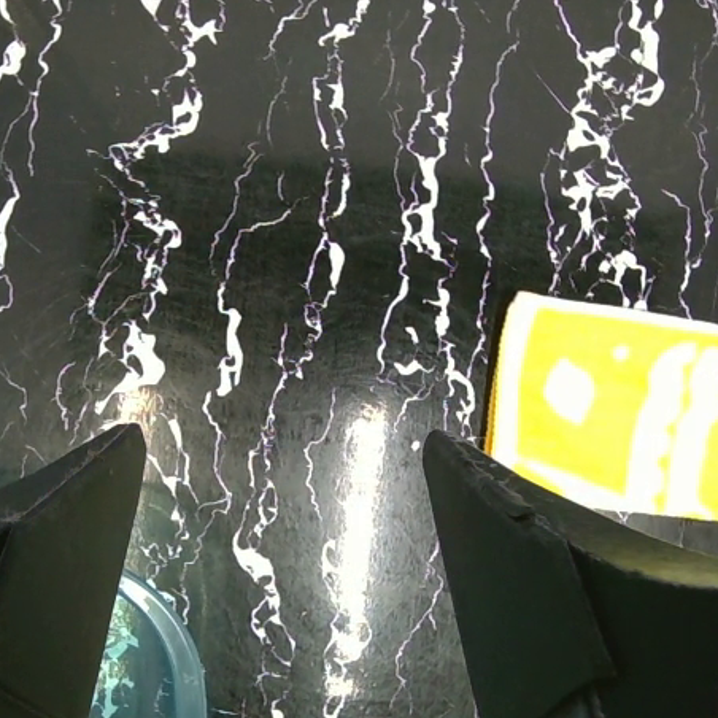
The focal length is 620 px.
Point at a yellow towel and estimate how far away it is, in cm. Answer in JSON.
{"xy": [629, 410], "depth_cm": 38.3}
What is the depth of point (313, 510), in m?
0.378
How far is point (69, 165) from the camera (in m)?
0.365
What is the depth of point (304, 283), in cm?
37.5
